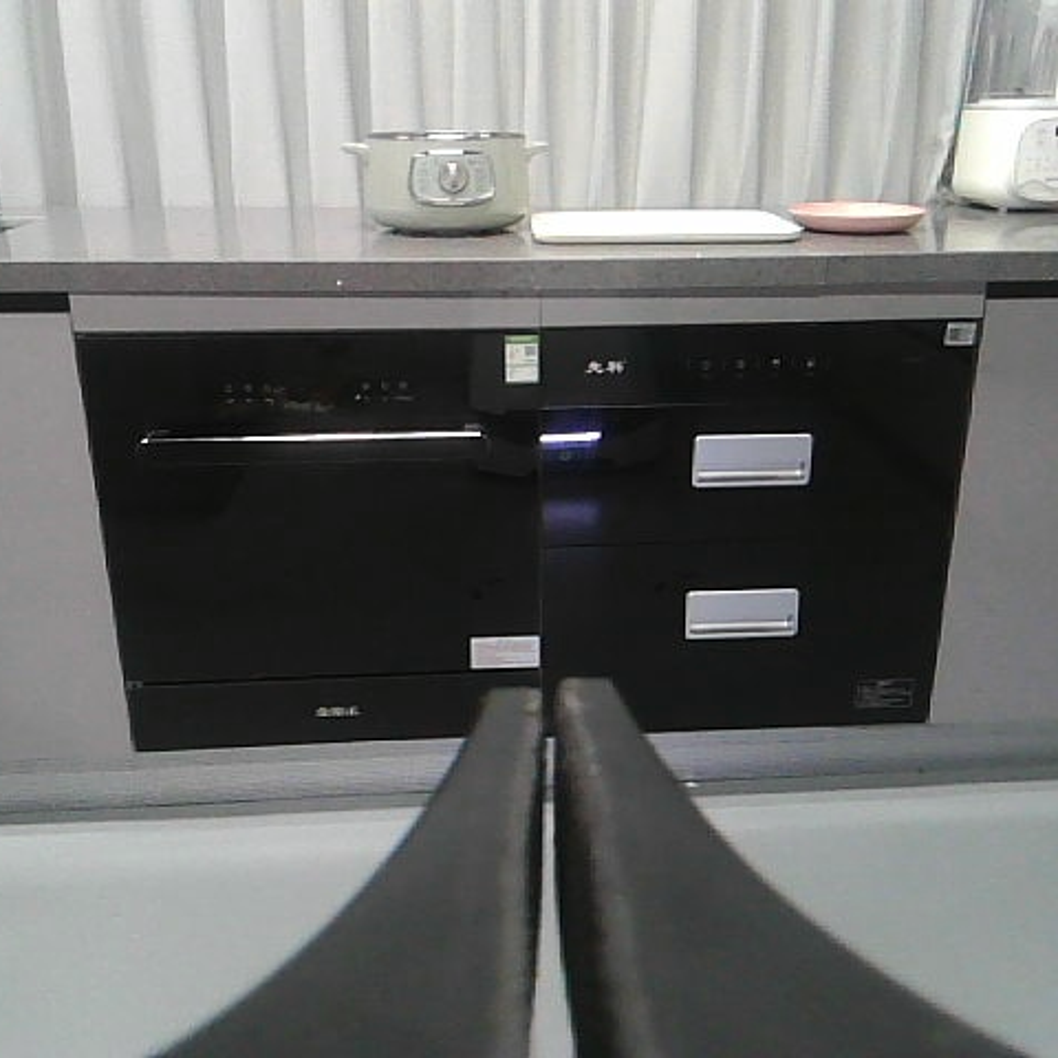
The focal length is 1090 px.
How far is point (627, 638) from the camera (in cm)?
160.0
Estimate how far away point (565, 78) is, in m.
1.935
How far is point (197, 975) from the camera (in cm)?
134.3
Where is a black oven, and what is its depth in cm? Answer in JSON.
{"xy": [327, 532], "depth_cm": 150.1}
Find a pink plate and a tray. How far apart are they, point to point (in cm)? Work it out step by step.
Pink plate: pixel (858, 217), depth ≈ 157.4 cm
Tray: pixel (666, 228), depth ≈ 158.9 cm
Gap across the image ≈ 27.3 cm
Depth gap = 158.9 − 157.4 = 1.5 cm
Straight-line distance = √(gap across the image² + depth gap²) = √(27.3² + 1.5²) = 27.3 cm
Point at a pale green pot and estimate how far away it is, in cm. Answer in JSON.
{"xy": [446, 181], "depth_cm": 152.5}
